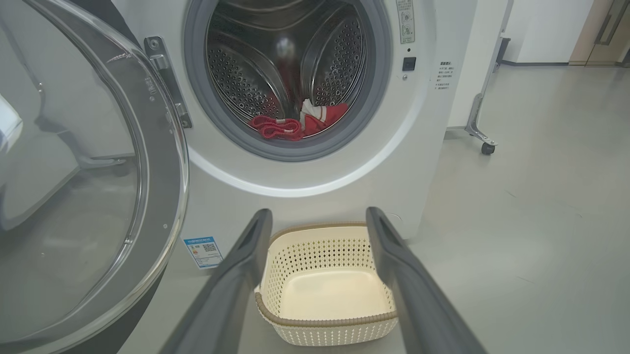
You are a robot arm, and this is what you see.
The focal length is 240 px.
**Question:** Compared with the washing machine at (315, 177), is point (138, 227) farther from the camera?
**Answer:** no

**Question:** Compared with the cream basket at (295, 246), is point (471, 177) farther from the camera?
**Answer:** yes

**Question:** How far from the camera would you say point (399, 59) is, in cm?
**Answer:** 36.9 cm

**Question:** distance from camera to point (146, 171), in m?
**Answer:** 0.273 m

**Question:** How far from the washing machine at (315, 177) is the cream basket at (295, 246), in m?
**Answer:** 0.155 m

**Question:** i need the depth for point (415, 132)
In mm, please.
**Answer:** 425 mm

